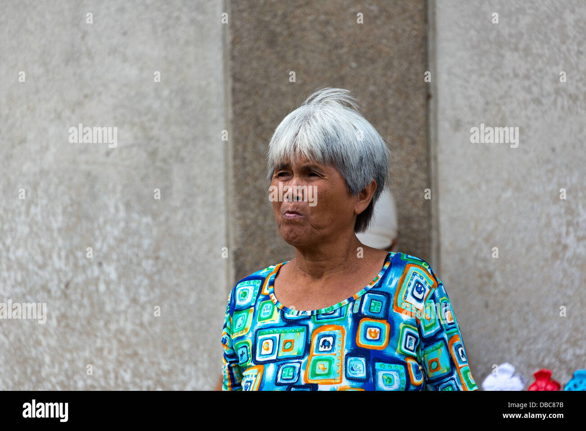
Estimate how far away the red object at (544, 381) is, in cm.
310.5
